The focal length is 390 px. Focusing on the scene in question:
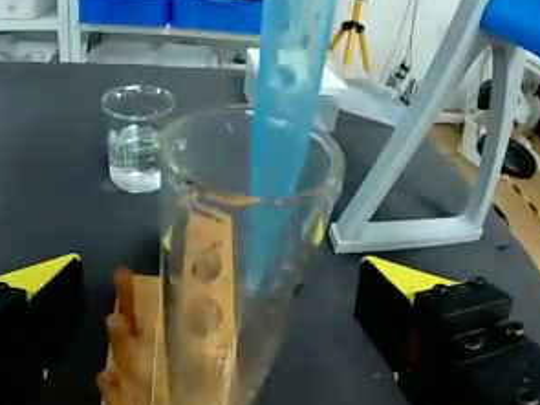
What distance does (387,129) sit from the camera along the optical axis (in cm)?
51.9

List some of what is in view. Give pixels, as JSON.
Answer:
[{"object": "test tube", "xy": [244, 305]}]

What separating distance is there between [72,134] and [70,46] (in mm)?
1480

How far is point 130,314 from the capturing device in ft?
0.66

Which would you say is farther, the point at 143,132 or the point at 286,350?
the point at 143,132

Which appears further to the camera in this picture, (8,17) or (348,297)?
(8,17)

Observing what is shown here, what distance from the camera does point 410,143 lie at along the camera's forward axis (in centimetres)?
26.7

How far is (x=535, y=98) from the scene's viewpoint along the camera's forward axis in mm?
2422

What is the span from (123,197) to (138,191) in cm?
1.5

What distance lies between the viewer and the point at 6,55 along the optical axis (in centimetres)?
154.4

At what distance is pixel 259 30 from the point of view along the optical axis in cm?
158.5

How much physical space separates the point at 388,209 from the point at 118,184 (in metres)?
0.27

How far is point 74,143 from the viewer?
1.252 ft

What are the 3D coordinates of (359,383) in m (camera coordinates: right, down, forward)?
(0.061, 0.122, 0.233)

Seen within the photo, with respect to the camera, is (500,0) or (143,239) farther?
(143,239)

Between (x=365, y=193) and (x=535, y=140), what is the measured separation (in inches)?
122.62

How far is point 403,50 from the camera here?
2358mm

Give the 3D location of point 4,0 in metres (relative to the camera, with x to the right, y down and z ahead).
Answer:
(-1.246, -0.899, 1.313)
